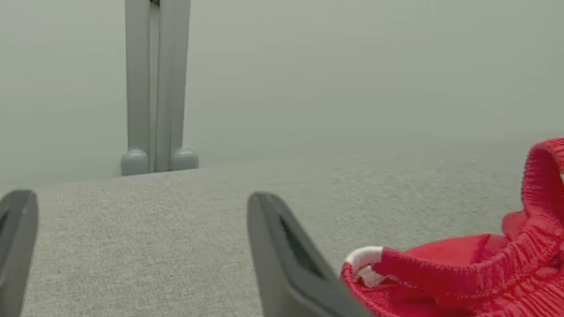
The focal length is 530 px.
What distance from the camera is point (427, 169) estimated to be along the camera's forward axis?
471 millimetres

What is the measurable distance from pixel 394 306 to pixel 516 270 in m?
0.06

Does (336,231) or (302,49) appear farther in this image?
(302,49)

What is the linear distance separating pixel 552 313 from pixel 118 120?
0.54m

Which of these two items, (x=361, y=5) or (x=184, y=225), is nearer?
(x=184, y=225)

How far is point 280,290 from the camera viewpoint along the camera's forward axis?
87mm

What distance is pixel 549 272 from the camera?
294 mm

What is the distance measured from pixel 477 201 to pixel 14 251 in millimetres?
384

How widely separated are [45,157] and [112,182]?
0.31 m

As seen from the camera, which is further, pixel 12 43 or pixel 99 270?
pixel 12 43

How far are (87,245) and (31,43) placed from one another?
1.271ft

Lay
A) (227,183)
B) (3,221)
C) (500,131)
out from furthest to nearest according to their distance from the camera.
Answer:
1. (500,131)
2. (227,183)
3. (3,221)

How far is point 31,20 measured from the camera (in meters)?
0.58

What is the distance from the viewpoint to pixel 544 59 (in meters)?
0.94

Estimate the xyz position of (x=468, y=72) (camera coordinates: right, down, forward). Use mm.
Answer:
(265, -126, 888)

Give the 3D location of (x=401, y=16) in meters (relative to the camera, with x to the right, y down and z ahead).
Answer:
(0.153, -0.191, 0.788)

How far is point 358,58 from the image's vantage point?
78.9 centimetres

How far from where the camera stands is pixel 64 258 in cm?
28.8

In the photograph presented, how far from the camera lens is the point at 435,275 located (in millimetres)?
271

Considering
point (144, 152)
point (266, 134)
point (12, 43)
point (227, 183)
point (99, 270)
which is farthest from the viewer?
point (266, 134)

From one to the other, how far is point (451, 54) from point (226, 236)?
62.2 centimetres

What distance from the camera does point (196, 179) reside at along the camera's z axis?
41.2 cm

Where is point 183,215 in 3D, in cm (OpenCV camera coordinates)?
(-6.5, 3.8, 35.1)
